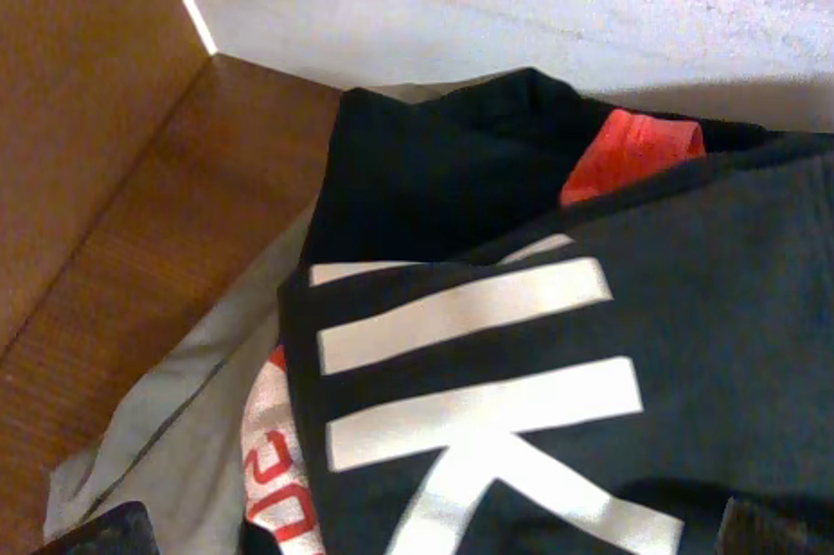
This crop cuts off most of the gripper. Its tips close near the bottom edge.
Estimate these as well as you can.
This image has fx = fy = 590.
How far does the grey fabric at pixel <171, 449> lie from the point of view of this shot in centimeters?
Approx. 24.8 centimeters.

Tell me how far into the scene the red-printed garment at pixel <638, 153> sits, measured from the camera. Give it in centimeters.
Approx. 22.6 centimeters.

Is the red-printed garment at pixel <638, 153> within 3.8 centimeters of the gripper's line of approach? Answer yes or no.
No.

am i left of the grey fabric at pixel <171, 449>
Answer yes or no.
No.

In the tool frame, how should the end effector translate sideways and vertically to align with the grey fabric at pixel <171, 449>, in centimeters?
11.5 centimeters left, 8.5 centimeters down.

